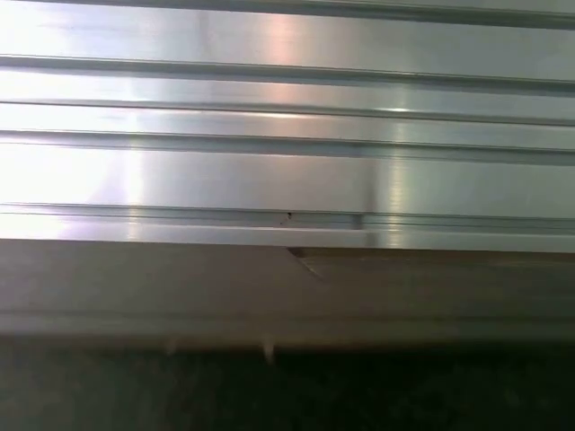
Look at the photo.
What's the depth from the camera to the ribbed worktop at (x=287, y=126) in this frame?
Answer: 20.6 centimeters
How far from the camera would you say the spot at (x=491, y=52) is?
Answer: 20.2 centimeters
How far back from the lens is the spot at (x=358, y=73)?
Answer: 20.1 centimeters
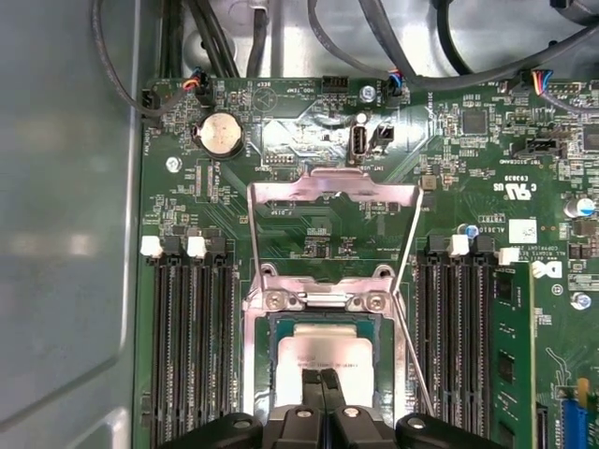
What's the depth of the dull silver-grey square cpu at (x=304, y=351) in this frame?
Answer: 16.6 centimeters
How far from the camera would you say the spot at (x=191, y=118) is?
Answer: 18.3 centimeters
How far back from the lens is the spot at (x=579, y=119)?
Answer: 17.8 centimeters
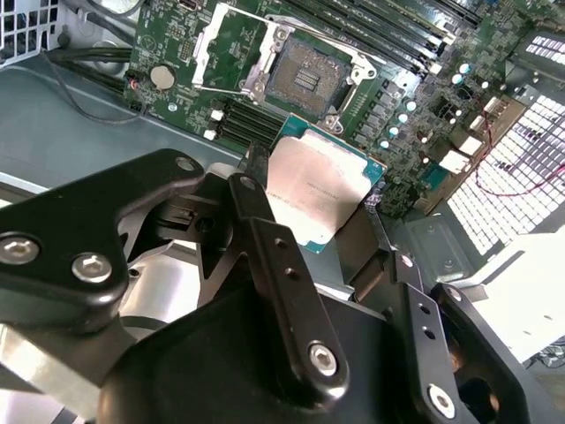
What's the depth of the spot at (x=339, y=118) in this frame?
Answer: 31.7 centimeters
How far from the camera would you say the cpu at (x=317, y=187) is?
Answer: 14.7 centimeters
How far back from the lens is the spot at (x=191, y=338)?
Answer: 6.2 centimeters
